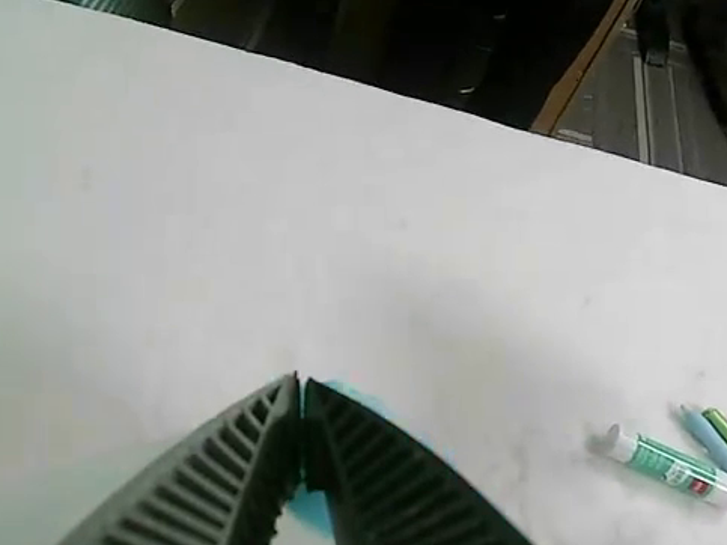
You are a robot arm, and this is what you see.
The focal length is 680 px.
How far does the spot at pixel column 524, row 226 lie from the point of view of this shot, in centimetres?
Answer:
Roughly 48.4 centimetres from the viewpoint.
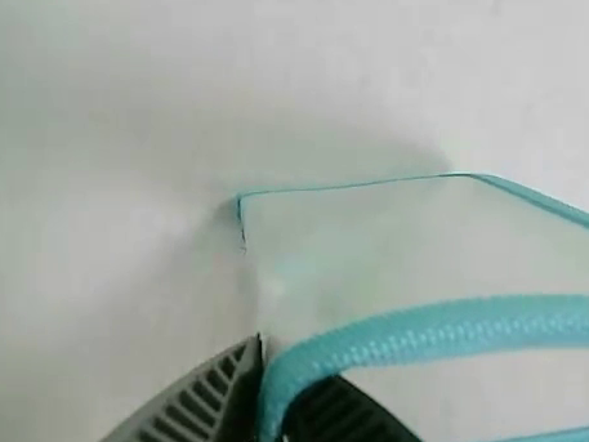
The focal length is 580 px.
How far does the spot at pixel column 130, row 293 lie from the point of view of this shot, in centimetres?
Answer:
Roughly 28.6 centimetres from the viewpoint.
